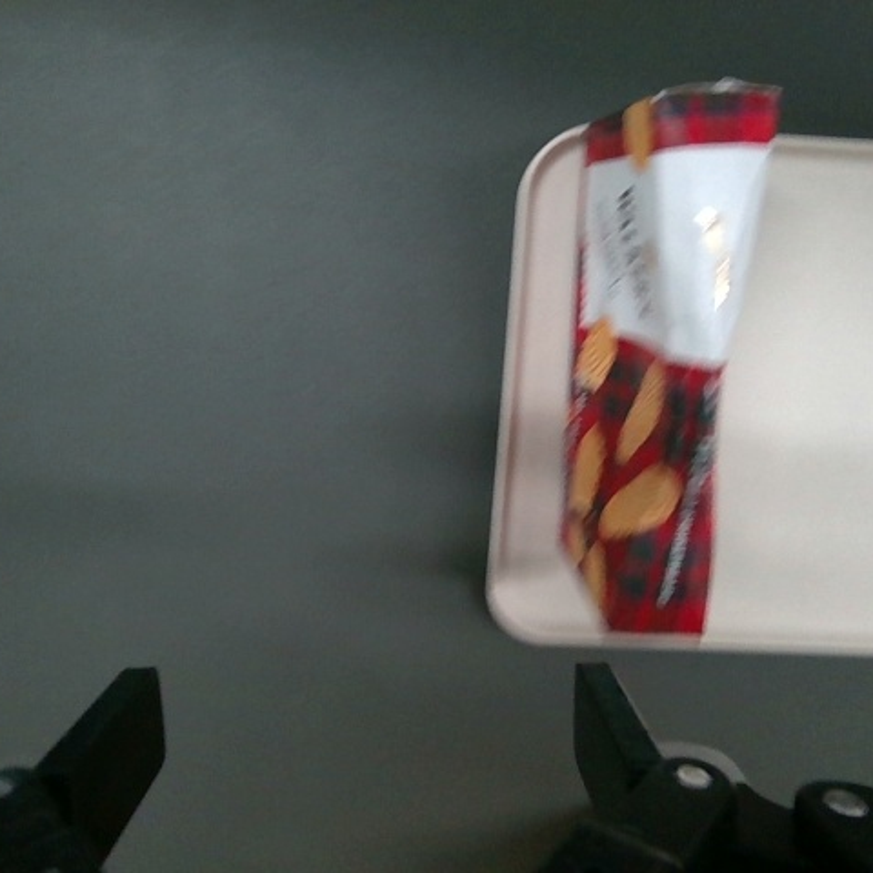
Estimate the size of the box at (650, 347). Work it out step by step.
True span ≈ 19.3 cm
Opposite edges: (610, 631), (687, 89)
Span in pixels = √((687 - 610)² + (631 - 89)²) = 547 px
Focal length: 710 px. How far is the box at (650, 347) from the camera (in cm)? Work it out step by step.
Distance from the camera = focal length × true span / span in pixels = 710 × 19.3 / 547 = 25.1 cm
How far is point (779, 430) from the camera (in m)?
0.366
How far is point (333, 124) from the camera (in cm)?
33.3
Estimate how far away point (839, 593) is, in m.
0.385
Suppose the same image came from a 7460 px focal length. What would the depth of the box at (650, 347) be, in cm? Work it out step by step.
Distance from the camera = focal length × true span / span in pixels = 7460 × 19.3 / 547 = 263.2 cm
